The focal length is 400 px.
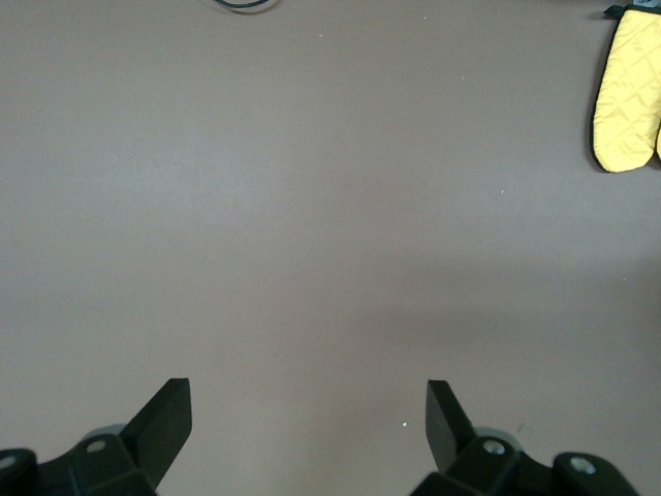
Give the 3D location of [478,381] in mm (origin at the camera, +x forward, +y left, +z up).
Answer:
(631, -230, -205)

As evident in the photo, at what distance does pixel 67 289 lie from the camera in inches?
23.78

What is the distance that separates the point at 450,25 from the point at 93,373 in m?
0.76

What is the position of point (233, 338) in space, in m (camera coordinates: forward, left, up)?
(0.615, 0.153, -0.132)

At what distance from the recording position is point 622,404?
64.1 cm

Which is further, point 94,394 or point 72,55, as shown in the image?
point 94,394

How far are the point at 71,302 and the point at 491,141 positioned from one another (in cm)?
68.3

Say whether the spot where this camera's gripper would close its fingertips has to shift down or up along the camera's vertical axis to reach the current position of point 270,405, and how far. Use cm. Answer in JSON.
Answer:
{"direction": "down", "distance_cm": 17.8}

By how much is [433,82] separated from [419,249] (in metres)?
0.25

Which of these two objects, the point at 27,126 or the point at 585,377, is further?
the point at 585,377

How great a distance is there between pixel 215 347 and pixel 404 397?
0.30 meters

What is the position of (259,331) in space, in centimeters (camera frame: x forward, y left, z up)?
(61.4, 11.3, -12.1)

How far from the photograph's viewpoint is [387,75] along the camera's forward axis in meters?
0.59

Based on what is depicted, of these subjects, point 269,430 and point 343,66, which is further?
point 269,430

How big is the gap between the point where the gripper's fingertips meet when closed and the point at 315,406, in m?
0.50

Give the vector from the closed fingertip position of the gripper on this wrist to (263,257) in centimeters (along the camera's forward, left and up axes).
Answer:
(44.0, 9.5, 5.4)

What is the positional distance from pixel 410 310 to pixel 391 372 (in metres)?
0.10

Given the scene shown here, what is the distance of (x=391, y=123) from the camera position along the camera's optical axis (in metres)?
0.60

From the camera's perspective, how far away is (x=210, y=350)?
0.62 m

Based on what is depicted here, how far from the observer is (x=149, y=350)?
614 mm

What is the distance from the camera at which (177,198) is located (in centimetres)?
59.7

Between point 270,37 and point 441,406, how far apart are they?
59.7 cm

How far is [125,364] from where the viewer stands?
61.5cm

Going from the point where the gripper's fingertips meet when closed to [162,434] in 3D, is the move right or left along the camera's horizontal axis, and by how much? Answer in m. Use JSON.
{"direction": "left", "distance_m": 0.044}

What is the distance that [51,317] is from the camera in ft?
1.99
